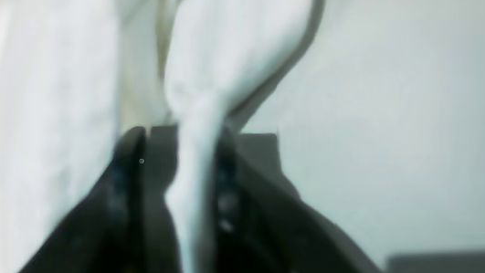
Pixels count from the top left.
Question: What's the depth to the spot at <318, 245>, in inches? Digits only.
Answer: 3.2

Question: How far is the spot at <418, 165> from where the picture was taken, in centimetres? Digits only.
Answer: 12.0

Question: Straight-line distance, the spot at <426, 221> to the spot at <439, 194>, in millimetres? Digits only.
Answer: 7

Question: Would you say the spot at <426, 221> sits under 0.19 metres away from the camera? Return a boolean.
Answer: true

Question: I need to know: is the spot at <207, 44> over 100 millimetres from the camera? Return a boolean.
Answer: true

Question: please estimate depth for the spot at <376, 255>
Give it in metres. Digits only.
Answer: 0.121

